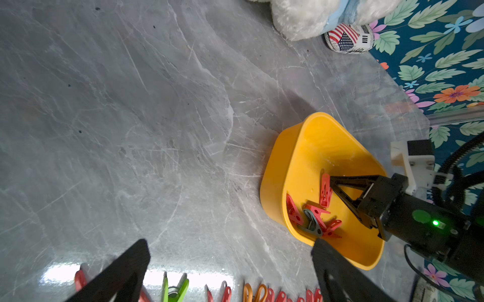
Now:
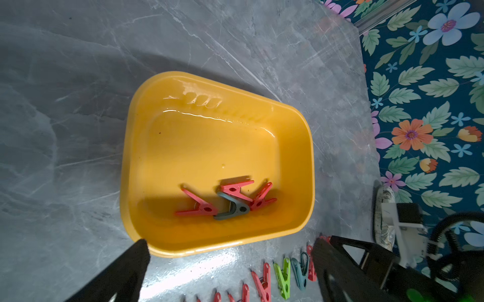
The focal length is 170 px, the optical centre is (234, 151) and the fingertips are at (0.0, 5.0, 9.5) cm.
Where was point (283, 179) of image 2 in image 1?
[350, 222]
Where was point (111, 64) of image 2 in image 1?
[270, 90]
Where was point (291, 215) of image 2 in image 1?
[357, 255]
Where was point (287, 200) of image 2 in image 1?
[352, 242]
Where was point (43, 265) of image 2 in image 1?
[202, 204]
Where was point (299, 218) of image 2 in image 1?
[363, 261]
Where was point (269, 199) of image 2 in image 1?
[336, 235]
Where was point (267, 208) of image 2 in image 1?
[333, 240]
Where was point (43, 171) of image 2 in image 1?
[221, 143]
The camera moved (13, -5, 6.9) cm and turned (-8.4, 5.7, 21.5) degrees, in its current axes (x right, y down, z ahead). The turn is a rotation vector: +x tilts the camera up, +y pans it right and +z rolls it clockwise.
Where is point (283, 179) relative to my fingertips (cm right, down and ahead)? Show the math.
Same point in image 1: (350, 222)
Lens distortion: small
With the camera's turn undone = (350, 222) rotated by (8.4, -5.7, -21.5) degrees = (336, 152)
Disparity in x = 336 - 283 = 53 px
Pixels from centre = 336 - 234 = 102 px
Depth = (focal length · move right - pixels from centre · move ahead) / disparity = (170 · 13 - 102 · 6.9) / 53 = (2210 - 703.8) / 53 = 1506.2 / 53 = 28.4 cm
Right of the camera ≈ 8.3 cm
Down from the camera ≈ 4.3 cm
From the fingertips = (right, down, depth) - fingertips = (8.3, 4.3, 28.4) - (0.0, 5.0, 9.5) = (8.3, -0.7, 18.9) cm
Between the fingers? no
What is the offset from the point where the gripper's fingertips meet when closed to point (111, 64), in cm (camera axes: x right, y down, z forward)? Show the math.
Same point in image 1: (270, 90)
Lens distortion: small
With the camera's turn undone = (270, 90) rotated by (8.4, -5.7, -21.5) degrees = (224, 55)
Disparity in x = 224 - 111 = 113 px
Pixels from centre = 224 - 234 = -10 px
Depth = (focal length · move right - pixels from centre · move ahead) / disparity = (170 · 13 - (-10) · 6.9) / 113 = (2210 - (-69)) / 113 = 2279 / 113 = 20.2 cm
Right of the camera ≈ -14.6 cm
Down from the camera ≈ -9.8 cm
From the fingertips = (right, down, depth) - fingertips = (-14.6, -9.8, 20.2) - (0.0, 5.0, 9.5) = (-14.6, -14.8, 10.7) cm
Between the fingers? no
